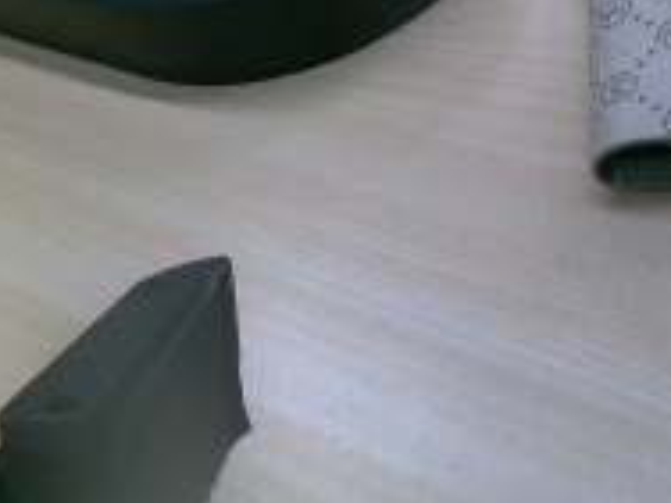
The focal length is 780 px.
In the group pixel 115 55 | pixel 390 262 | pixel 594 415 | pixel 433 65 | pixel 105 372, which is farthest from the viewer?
pixel 115 55

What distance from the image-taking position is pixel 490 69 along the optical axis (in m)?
0.21

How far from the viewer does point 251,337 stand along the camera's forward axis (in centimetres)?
18.2

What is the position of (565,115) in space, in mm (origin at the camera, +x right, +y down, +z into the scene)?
(58, -34, 189)

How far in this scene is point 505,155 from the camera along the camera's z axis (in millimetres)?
188

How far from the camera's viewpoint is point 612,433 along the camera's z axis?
0.14m

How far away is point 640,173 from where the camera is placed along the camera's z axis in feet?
0.54

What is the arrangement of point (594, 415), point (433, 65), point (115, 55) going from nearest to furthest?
point (594, 415)
point (433, 65)
point (115, 55)

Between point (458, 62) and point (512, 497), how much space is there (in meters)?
0.12

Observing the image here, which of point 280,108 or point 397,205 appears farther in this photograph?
point 280,108

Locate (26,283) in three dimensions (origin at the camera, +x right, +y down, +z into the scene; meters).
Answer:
(-0.078, 0.008, 0.214)

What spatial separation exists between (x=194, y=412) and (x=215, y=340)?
10 mm

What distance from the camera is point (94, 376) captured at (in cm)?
7.5

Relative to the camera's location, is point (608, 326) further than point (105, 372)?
Yes

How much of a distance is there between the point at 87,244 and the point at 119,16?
0.06 meters

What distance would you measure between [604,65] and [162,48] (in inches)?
4.92

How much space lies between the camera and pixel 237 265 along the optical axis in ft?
0.64

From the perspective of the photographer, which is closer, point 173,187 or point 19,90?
point 173,187

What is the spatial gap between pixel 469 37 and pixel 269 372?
0.11m

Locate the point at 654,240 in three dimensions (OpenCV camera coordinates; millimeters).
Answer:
(70, -2, 162)

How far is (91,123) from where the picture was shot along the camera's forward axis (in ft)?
0.80

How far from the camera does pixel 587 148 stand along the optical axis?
182 mm

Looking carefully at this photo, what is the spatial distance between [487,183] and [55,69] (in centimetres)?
15.4
